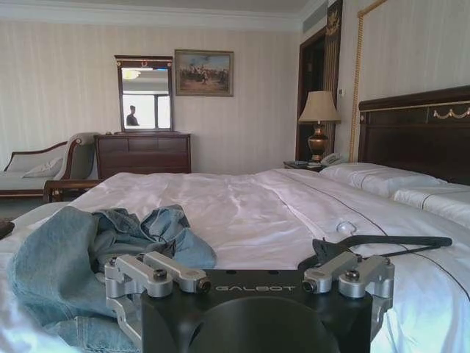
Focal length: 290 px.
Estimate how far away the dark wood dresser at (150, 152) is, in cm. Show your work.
Real span: about 112.9 cm
Endpoints: (97, 156), (189, 150)
Span in pixels = sqrt((189 - 97)^2 + (156 - 150)^2) = 92 px
Distance = focal length * real span / span in pixels = 290 * 112.9 / 92 = 355.9 cm
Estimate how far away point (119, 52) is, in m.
3.77
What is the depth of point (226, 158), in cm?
423.2
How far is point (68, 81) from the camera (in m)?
3.74
